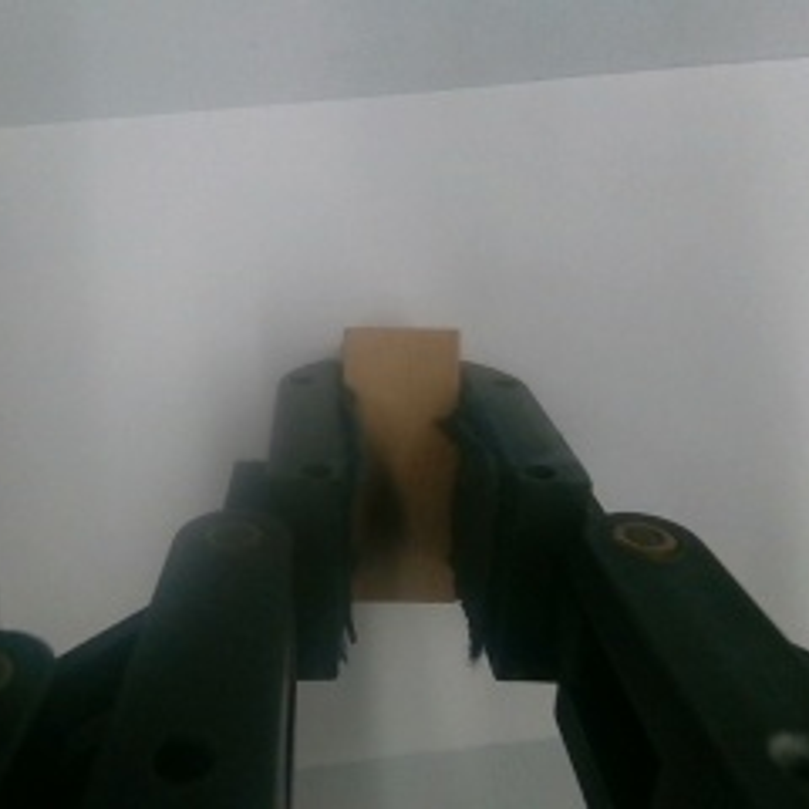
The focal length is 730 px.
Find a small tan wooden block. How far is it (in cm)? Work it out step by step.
Pixel: (399, 362)
Opposite edges: (401, 332), (401, 598)
Size in the image = 598 − 332 = 266 px
Actual size ≈ 3.5 cm
Depth = focal length × actual size / size in the image = 730 × 3.5 / 266 = 9.6 cm
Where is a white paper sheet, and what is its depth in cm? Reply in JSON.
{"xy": [618, 220], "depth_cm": 11.6}
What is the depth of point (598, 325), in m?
0.116
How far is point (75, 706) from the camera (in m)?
0.065
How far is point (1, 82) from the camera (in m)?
0.112
